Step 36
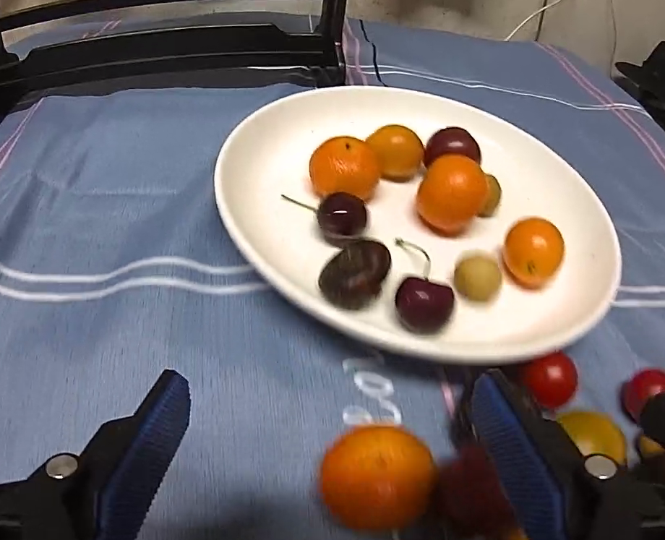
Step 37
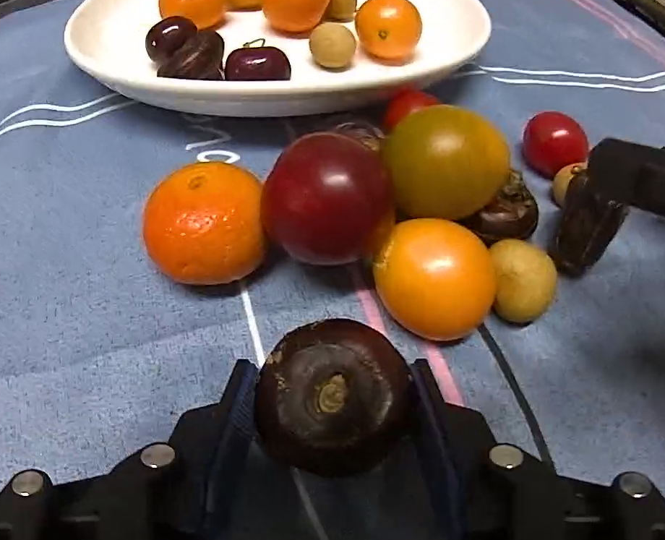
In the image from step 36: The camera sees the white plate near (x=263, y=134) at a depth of 0.286 meters.
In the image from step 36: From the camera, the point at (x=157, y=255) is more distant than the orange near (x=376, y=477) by 0.090 meters.
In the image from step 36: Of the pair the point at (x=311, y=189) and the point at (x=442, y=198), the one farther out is the point at (x=311, y=189).
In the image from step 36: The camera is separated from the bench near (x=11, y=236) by 0.222 meters.
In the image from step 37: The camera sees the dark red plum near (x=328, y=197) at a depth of 0.113 meters.
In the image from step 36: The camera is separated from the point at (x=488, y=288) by 0.223 meters.
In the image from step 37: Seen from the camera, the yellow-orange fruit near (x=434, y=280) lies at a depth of 0.120 meters.
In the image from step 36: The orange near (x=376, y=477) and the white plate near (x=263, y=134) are 0.226 meters apart.
